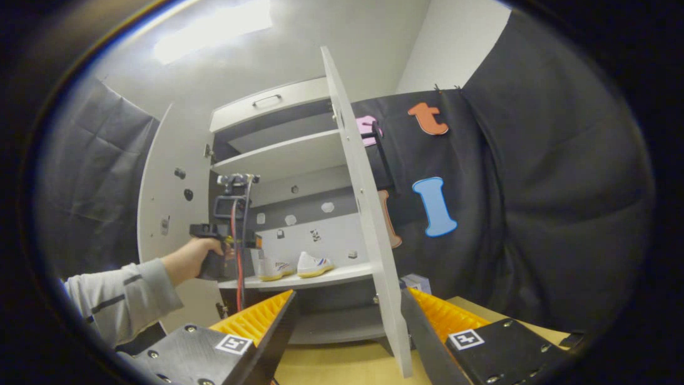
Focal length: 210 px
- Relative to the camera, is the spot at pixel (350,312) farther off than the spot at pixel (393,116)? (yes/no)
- no
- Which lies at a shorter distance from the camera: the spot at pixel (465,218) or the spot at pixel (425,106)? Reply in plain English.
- The nearer one is the spot at pixel (465,218).
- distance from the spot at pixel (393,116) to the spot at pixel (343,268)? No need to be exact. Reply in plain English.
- They're about 97 cm apart.
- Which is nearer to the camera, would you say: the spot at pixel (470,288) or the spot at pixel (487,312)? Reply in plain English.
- The spot at pixel (487,312) is closest.
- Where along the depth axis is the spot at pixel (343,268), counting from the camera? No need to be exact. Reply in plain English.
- Its depth is about 59 cm.
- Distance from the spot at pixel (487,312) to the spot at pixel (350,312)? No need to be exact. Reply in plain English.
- 53 cm or so.
